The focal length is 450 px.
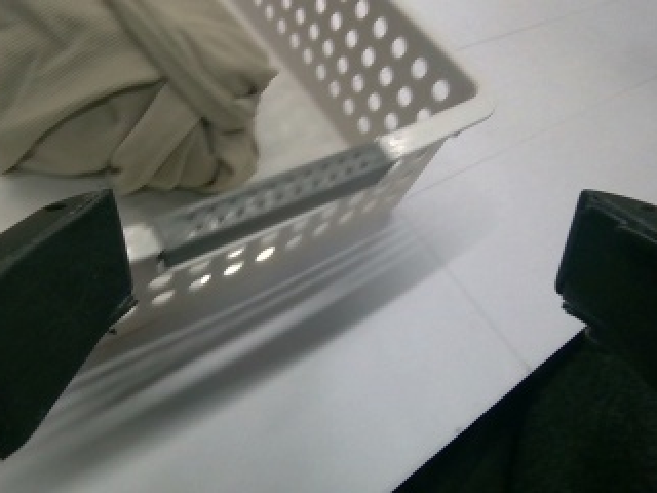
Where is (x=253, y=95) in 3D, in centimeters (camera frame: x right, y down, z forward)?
(-3.2, -6.3, 18.5)

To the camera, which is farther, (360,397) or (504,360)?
(504,360)

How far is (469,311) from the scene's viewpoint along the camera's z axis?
22.4 centimetres

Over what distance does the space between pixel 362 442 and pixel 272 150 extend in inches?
6.12

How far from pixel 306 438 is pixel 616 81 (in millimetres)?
381

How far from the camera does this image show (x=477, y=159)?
0.28m

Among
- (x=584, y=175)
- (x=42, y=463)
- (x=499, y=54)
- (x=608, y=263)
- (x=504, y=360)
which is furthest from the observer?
(x=499, y=54)

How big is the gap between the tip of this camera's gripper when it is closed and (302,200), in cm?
2.7

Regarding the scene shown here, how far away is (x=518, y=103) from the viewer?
32.6cm

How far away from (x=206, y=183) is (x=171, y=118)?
3.7 cm

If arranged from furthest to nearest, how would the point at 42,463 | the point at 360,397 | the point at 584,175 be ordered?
the point at 584,175
the point at 360,397
the point at 42,463

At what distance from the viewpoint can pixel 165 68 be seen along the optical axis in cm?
16.0

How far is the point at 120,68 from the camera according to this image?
0.16m

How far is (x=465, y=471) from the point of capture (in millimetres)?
188

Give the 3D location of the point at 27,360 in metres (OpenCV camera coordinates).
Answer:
(-0.043, 0.016, 0.062)

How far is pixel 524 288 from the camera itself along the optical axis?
0.24 metres

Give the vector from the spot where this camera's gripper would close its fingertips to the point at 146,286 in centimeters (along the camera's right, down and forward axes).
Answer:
(-6.3, 1.8, 4.3)

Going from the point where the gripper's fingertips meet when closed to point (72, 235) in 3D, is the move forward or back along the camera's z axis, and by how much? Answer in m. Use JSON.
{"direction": "back", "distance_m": 0.036}

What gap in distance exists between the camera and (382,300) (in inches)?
8.51

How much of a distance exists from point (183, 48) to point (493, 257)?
184 mm

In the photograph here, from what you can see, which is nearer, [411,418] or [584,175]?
[411,418]

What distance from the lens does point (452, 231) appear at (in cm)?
24.9

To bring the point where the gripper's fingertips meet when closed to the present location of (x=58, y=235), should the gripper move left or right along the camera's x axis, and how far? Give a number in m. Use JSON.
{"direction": "left", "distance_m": 0.042}

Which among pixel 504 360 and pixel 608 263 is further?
pixel 504 360

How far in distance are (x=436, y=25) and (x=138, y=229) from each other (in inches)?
12.87

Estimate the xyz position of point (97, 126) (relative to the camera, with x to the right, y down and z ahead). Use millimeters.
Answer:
(-90, -47, 168)

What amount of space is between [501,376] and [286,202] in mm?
144
